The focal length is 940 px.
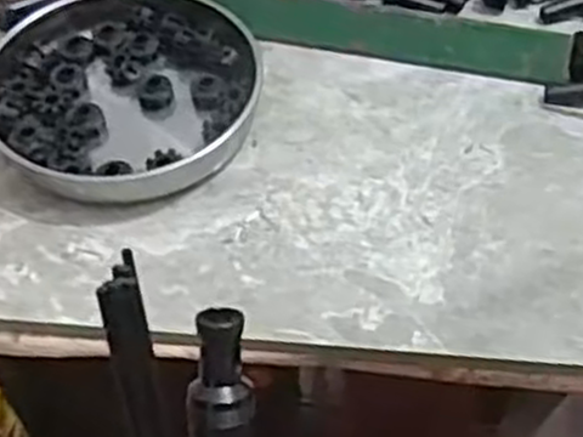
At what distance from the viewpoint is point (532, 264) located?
1.477ft

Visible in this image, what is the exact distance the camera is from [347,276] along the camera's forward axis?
0.45 m

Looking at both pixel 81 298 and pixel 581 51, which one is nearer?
pixel 81 298

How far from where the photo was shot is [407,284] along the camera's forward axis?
1.470 feet

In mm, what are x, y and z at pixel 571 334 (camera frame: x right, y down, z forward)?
(129, 54, 426)

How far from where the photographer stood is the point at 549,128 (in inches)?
19.97

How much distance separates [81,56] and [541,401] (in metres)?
0.66

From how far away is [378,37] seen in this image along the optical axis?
1.796ft

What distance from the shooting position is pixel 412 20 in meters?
0.54

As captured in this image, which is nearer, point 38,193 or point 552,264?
point 552,264

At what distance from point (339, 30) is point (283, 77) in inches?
1.83

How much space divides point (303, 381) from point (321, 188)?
76.7 cm

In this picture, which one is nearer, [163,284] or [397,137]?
[163,284]

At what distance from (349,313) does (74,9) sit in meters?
0.25

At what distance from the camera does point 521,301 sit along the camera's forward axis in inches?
17.27

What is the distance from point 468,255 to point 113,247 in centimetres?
17.2

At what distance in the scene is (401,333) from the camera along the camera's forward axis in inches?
17.07

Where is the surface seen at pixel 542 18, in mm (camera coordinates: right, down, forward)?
(153, -123, 563)

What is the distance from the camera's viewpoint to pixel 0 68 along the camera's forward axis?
0.52 metres

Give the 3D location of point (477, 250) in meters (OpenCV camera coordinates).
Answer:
(0.092, 0.016, 0.458)

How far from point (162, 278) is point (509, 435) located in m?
0.66
